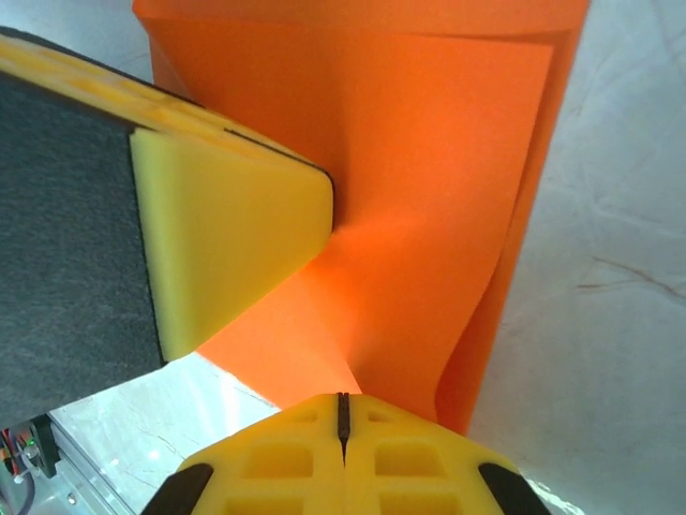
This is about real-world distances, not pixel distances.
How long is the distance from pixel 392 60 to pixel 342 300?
5.0 centimetres

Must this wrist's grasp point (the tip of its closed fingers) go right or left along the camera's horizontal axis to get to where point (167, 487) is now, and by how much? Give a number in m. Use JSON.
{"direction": "left", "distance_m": 0.025}

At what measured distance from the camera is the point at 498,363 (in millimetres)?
77

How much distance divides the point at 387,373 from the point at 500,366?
0.03 meters

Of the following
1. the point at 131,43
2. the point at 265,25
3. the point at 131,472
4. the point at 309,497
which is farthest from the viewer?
the point at 131,472

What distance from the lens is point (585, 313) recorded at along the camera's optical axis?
66 mm

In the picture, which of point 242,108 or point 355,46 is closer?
point 355,46

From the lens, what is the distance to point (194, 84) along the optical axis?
0.10 m

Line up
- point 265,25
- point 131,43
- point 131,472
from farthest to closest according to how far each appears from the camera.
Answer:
point 131,472
point 131,43
point 265,25

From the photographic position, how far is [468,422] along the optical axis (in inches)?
3.37

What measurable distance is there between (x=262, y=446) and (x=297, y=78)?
6.9 centimetres

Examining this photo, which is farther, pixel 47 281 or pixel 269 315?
pixel 269 315

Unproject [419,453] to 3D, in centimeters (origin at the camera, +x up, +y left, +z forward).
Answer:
(-3.3, -1.4, 7.1)

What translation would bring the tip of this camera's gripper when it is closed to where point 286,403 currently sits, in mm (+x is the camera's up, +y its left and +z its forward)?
(-7, 16, 28)

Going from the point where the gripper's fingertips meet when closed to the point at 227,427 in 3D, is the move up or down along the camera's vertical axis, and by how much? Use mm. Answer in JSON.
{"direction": "down", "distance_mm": 25}

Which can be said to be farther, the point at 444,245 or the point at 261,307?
the point at 261,307

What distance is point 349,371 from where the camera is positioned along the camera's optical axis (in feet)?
0.33

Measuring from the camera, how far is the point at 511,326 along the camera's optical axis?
7.4cm

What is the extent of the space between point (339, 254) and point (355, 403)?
0.100 feet

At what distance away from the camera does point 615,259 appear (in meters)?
0.06

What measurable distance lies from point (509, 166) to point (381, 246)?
0.03 m

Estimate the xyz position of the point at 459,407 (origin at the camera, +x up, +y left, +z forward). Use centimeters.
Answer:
(-3.0, -2.5, 8.5)

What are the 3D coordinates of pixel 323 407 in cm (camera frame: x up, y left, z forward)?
(-2.9, 0.3, 8.3)

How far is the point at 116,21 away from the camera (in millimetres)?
112

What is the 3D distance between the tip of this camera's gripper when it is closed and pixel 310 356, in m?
0.02

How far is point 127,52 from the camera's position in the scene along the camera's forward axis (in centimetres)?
11.4

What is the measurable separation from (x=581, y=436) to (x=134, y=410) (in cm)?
19.3
